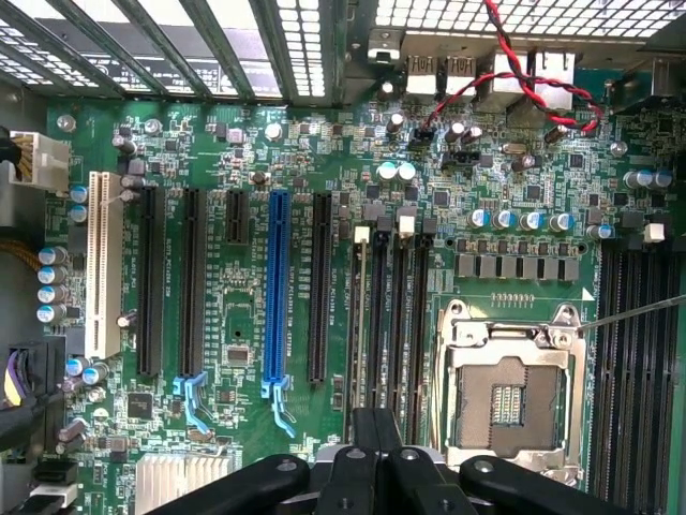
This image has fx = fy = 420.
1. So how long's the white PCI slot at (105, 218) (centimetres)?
8.6 cm
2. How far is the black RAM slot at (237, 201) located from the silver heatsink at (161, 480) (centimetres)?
14.2 cm
